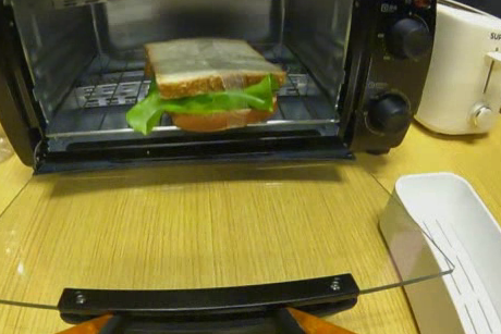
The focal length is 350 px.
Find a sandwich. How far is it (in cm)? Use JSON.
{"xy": [215, 82], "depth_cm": 23.2}
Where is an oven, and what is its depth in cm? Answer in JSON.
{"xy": [330, 16], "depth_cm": 24.1}
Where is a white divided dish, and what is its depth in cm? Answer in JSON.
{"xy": [476, 307], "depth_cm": 15.8}
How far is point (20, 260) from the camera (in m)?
0.218
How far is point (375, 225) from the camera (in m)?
0.230
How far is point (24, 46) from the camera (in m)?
0.223
